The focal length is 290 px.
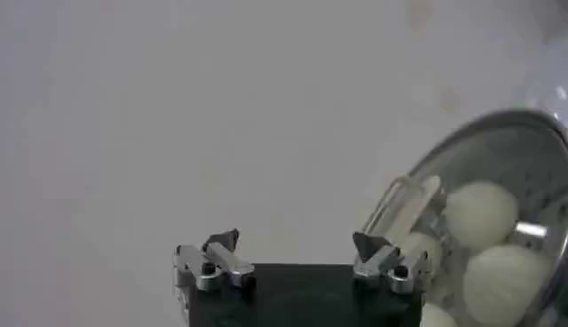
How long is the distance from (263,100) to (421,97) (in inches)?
13.79

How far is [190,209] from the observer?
0.60 m

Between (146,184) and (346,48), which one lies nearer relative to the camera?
(146,184)

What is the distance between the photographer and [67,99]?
605 millimetres

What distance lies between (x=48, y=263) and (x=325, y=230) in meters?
0.56

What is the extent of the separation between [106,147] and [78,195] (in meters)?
0.11

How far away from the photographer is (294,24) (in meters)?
0.65

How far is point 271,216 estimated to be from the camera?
1.989 feet

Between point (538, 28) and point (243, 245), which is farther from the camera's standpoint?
point (538, 28)

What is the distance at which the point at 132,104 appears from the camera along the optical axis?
2.006 ft

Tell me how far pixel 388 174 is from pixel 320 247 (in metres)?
0.21

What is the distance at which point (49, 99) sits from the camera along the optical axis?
0.60 meters

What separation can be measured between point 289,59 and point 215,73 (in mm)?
164

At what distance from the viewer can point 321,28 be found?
64.9cm

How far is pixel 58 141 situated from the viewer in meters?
0.60

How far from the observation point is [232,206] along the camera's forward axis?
0.60m

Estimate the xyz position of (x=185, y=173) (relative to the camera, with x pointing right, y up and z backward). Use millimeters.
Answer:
(-199, -20, -606)

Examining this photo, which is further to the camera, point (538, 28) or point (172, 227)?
point (538, 28)

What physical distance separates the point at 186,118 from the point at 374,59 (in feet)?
1.41

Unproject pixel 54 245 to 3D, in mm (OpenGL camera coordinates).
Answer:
(-459, -164, -586)

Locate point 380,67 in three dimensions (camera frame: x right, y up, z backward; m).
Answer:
(0.218, 0.215, -0.648)
